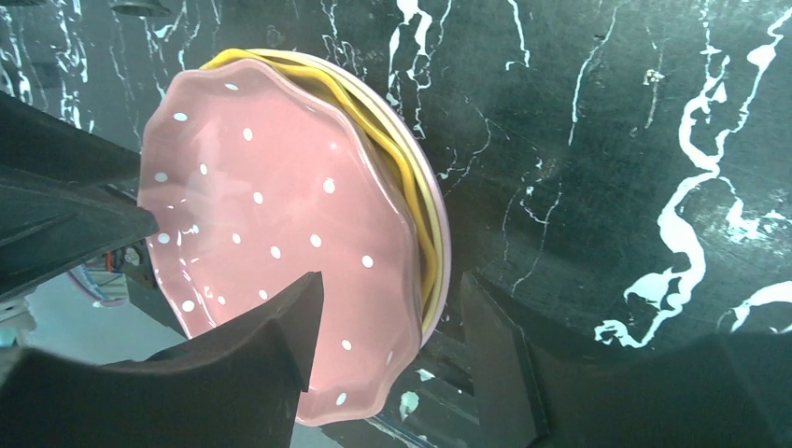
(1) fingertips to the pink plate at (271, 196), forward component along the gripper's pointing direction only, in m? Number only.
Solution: 0.067
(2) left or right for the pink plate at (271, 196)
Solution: left
